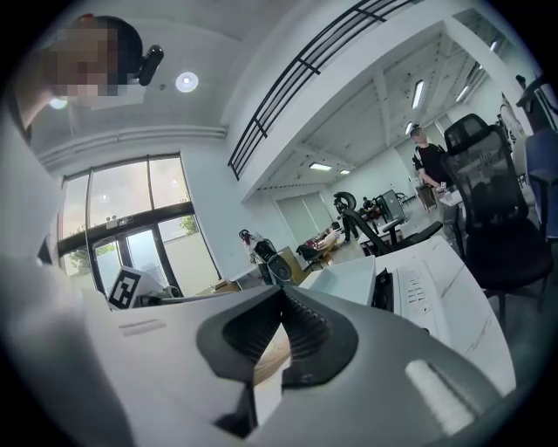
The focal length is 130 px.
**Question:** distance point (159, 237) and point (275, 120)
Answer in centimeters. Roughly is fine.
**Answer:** About 332 cm, straight-line.

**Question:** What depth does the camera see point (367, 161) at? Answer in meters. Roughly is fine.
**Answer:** The depth is 4.66 m.

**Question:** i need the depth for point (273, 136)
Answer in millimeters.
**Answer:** The camera is 2094 mm from point (273, 136).

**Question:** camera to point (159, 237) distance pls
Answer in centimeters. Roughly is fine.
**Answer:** 216 cm from the camera.

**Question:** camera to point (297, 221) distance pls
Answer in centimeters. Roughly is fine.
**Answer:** Around 452 cm.

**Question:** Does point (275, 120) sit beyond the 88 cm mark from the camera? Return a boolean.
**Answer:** true

